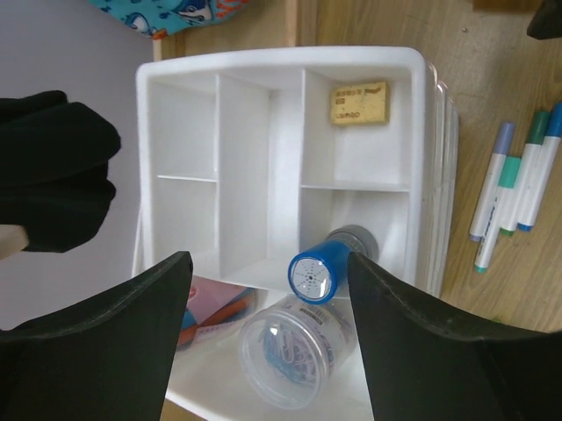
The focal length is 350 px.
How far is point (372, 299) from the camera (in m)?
0.107
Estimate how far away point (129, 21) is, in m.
0.466
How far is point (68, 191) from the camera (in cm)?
25.6
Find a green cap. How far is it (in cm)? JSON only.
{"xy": [536, 138], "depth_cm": 32.2}
